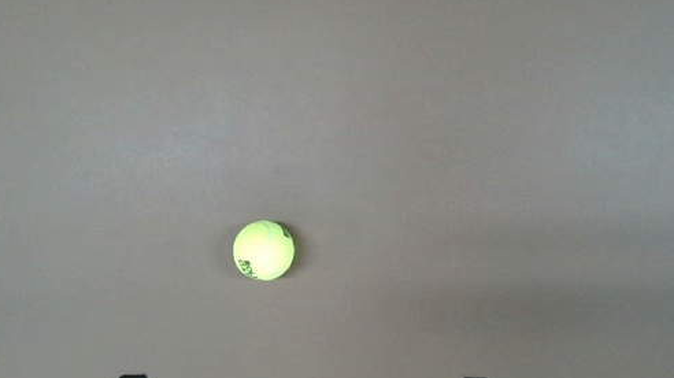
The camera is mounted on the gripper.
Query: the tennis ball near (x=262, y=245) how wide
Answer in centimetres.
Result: That'd be about 6.7 cm.
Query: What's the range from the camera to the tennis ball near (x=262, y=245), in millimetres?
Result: Close to 584 mm.
